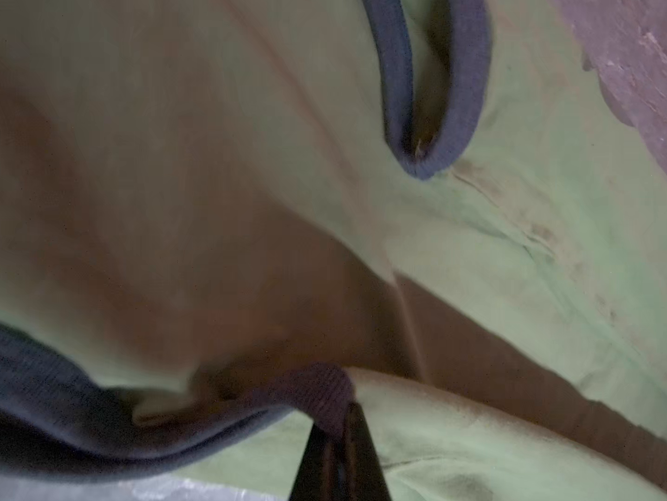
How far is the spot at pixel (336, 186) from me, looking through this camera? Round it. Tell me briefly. The depth is 11 centimeters.
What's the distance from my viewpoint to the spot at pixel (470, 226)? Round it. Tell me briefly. Depth: 14 centimeters.
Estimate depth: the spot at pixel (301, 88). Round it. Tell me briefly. I'd estimate 11 centimeters.
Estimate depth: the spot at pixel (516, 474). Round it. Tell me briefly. The depth is 18 centimeters.
